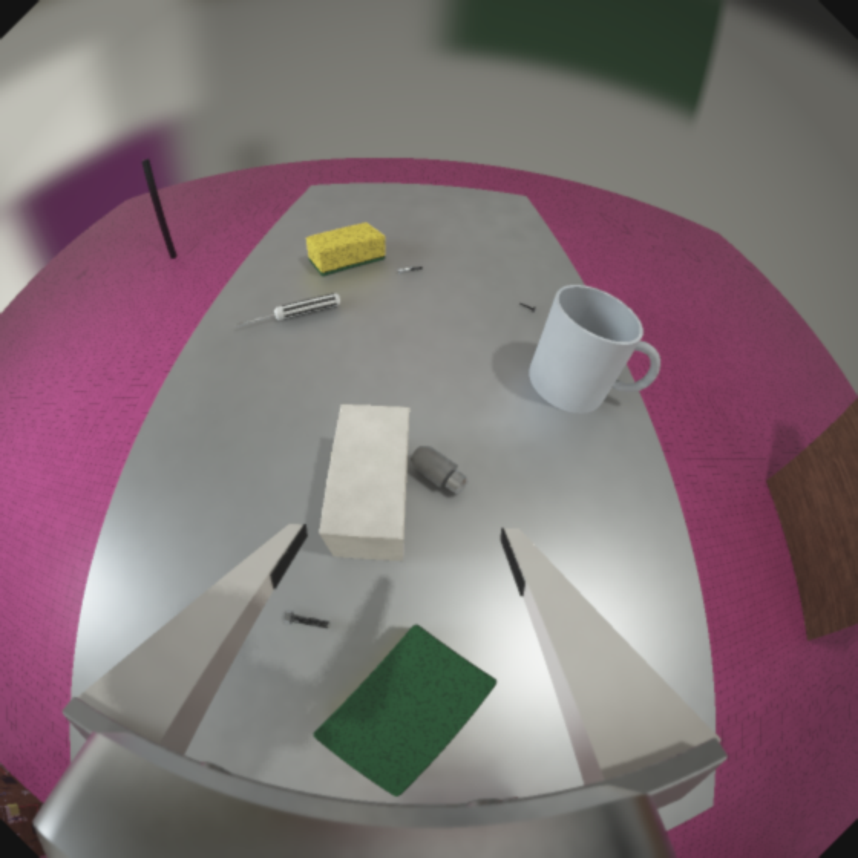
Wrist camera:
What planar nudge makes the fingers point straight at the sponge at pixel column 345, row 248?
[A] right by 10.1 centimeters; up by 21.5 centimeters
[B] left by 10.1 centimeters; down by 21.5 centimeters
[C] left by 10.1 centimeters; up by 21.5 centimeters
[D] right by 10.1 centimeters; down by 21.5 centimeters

C

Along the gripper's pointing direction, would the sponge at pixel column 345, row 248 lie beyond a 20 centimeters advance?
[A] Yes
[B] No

A

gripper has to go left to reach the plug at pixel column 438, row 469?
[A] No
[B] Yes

A

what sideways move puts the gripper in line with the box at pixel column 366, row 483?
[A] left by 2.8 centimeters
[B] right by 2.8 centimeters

A

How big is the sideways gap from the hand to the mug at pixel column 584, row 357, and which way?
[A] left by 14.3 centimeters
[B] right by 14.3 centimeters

B

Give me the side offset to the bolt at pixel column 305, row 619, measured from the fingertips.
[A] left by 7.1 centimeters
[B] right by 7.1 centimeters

A

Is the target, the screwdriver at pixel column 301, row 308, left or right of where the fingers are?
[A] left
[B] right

A

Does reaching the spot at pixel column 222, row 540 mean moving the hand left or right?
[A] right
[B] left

B

